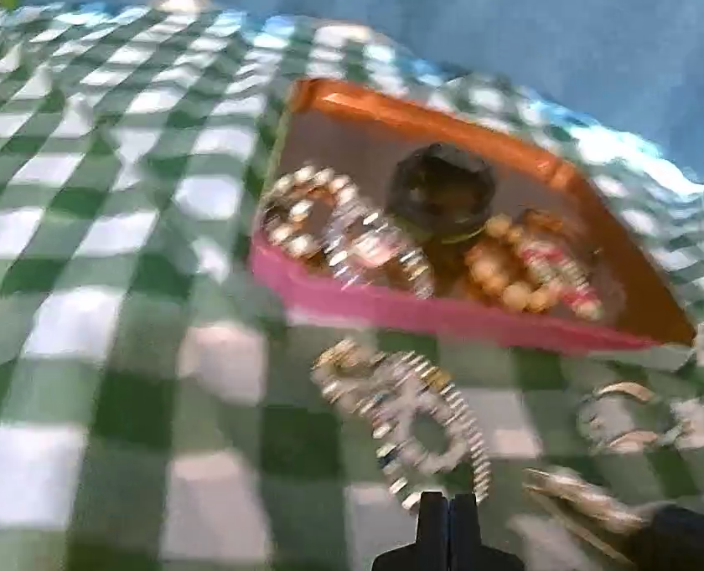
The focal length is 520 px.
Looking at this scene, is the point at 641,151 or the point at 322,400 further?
the point at 641,151

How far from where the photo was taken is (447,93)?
490 mm

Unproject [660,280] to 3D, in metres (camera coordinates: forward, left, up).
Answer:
(0.294, -0.199, 0.010)

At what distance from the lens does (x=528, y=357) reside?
21.4cm

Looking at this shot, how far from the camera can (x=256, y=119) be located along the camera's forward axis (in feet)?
1.023

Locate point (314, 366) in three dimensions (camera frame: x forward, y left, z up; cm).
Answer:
(18.2, 1.3, -2.8)

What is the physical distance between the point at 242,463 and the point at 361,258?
0.121 metres

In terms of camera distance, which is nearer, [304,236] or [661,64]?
[304,236]

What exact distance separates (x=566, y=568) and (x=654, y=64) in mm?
592

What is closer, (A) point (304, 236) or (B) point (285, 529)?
(B) point (285, 529)

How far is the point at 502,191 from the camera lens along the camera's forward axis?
366 mm

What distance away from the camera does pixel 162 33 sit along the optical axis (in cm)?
44.8

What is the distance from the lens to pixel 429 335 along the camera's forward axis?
21.0 centimetres

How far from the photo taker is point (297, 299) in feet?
0.660

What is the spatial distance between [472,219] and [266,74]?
249 millimetres

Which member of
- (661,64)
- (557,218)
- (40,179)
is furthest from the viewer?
(661,64)

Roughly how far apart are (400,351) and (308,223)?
8.3cm

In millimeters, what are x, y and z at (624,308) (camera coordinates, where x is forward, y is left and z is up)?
(287, -167, -10)

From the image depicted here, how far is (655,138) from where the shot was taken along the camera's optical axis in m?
0.577

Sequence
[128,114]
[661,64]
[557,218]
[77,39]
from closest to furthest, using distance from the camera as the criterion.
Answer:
[128,114] → [557,218] → [77,39] → [661,64]

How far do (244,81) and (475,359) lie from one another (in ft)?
0.958

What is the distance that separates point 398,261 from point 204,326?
104 mm

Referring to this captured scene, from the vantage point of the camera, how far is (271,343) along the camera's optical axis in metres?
0.185
